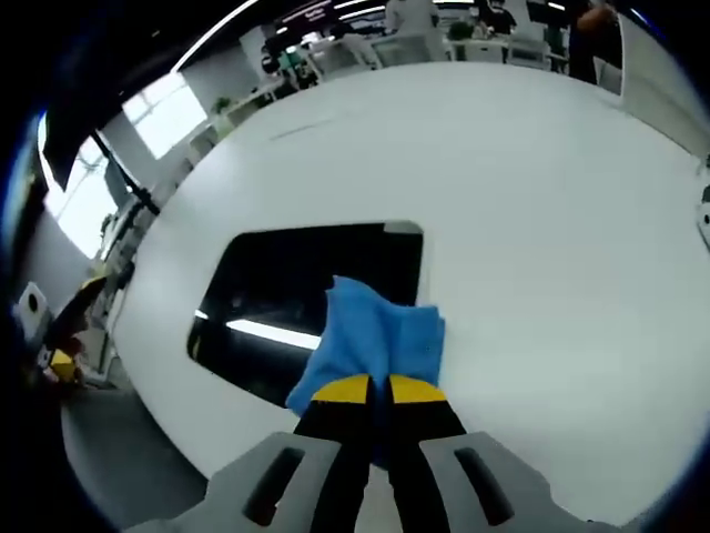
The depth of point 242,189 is 0.34 meters.
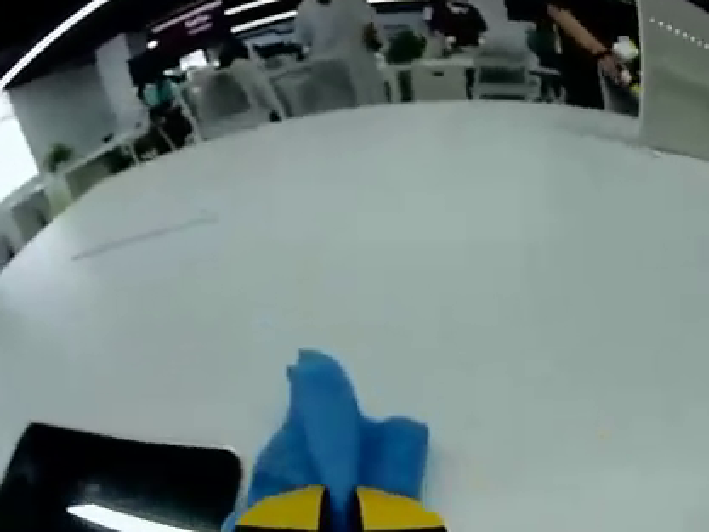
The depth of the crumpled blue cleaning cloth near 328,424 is 0.12 meters.
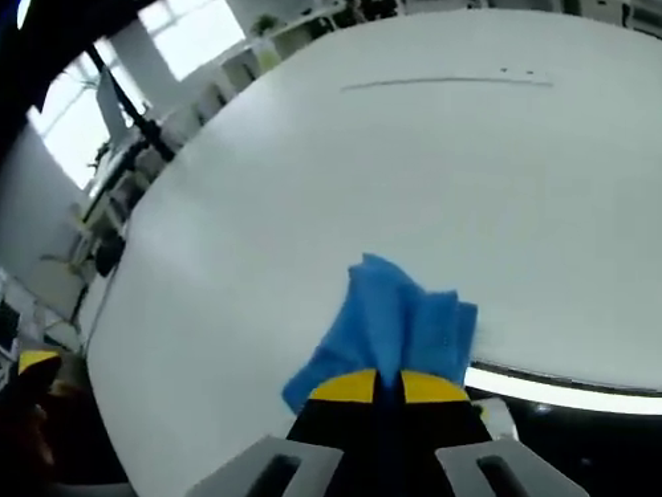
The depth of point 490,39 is 0.33 meters.
